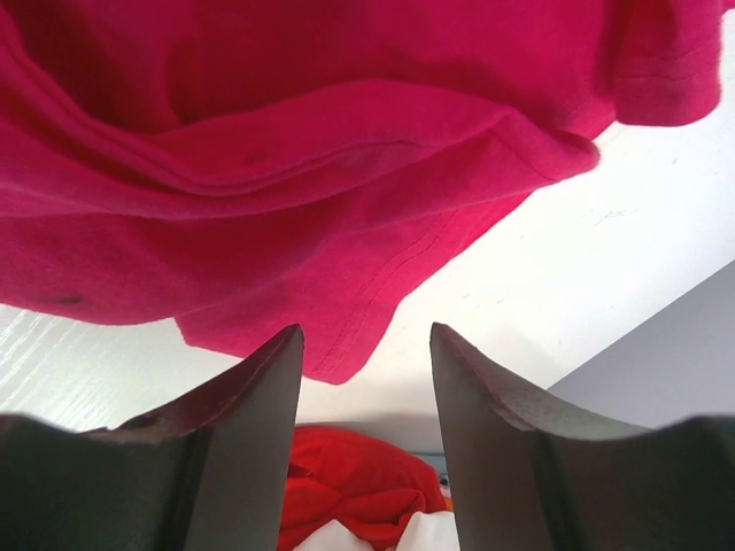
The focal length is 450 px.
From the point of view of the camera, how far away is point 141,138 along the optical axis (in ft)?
0.251

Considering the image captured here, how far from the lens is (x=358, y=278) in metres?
0.165

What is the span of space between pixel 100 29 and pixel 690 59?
0.138 m

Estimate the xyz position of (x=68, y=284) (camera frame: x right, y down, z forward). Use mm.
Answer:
(-74, 1, 109)

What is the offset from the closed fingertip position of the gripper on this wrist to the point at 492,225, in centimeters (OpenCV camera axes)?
(5.4, -4.1, 4.0)

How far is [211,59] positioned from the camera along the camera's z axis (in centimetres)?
10.1

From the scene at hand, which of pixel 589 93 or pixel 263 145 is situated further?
pixel 589 93

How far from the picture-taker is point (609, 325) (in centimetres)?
34.8

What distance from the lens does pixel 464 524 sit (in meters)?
0.099

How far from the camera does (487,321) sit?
26.0 centimetres

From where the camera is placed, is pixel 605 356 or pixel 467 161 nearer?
pixel 467 161

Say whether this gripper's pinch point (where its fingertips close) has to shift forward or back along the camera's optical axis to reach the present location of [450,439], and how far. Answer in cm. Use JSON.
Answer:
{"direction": "back", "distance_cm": 3.6}

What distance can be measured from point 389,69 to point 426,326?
5.56 inches

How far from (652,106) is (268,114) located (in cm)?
11.6

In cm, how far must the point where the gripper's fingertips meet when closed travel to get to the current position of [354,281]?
2.4

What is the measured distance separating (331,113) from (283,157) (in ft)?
0.051

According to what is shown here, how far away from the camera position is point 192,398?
87 mm

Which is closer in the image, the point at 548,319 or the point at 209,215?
the point at 209,215

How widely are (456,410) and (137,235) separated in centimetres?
8.7

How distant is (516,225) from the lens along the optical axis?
204 millimetres

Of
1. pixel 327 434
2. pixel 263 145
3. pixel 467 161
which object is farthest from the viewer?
pixel 327 434

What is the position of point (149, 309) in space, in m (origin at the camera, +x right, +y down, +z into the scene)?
(-0.059, 0.007, 0.120)

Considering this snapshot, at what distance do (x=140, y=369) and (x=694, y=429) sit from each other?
7.07 inches

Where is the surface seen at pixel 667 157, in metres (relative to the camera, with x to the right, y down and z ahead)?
(0.144, -0.060, 0.214)

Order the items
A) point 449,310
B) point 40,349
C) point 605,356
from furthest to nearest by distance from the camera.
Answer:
point 605,356 > point 449,310 > point 40,349

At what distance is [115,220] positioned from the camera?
0.103 m

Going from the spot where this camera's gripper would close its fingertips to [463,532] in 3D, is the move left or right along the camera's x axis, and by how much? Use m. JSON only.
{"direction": "right", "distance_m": 0.023}
